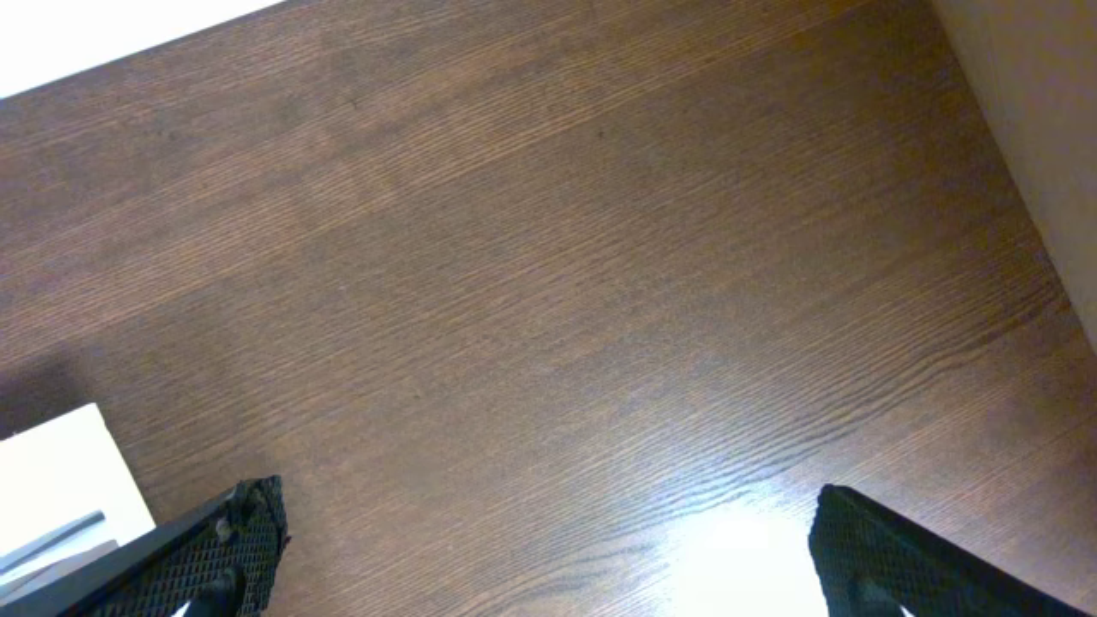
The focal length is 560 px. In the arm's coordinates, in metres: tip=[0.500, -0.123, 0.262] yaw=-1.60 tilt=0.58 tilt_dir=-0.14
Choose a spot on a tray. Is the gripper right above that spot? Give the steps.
Tray: pixel (52, 480)
Spot straight below the gripper: (514, 421)
Error right in the picture ≈ -0.259 m
Error up in the picture ≈ -0.034 m
Picture right, in the arm's axes = (cos(yaw), sin(yaw)) = (cos(-1.60), sin(-1.60)) = (-0.029, -1.000)
Picture up, in the arm's axes = (-sin(yaw), cos(yaw)) = (1.000, -0.029)
Move = error right * picture right + error up * picture up = -0.259 * (-0.029, -1.000) + (-0.034) * (1.000, -0.029) = (-0.026, 0.260) m
Target = tip + move = (0.500, -0.123) + (-0.026, 0.260) = (0.474, 0.137) m
Length of the move = sqrt((-0.026)^2 + 0.260^2) = 0.261 m
Lined up (within 0.02 m)? 0.261 >= 0.02, so no
